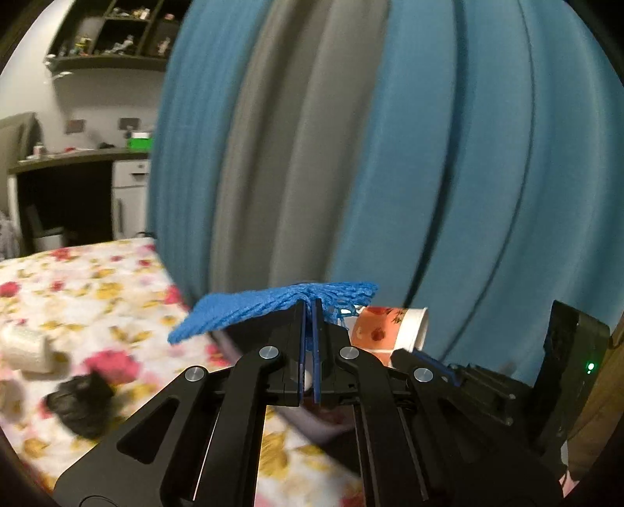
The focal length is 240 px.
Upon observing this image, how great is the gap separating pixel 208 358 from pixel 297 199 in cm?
29.2

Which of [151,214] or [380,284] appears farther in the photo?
[151,214]

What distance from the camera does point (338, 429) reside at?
0.607ft

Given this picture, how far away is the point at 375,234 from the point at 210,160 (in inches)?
15.66

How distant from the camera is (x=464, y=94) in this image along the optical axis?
243mm

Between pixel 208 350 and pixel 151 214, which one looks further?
pixel 151 214

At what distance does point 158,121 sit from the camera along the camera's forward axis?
87.5 centimetres

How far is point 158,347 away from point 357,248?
35.0 cm

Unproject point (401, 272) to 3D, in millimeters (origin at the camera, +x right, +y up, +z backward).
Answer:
(144, -37, -355)

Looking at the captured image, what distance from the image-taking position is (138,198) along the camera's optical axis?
41.07 inches

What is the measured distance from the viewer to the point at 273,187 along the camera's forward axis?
444 mm

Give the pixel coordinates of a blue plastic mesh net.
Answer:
[272, 304]

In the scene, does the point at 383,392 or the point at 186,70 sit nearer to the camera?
the point at 383,392

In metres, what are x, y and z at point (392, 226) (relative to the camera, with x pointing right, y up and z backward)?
(0.128, 0.034, -0.350)

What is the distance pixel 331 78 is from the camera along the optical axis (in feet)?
1.057

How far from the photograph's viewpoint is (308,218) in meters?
0.418

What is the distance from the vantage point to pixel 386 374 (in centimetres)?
6.8

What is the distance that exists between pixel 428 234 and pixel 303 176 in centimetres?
22.4
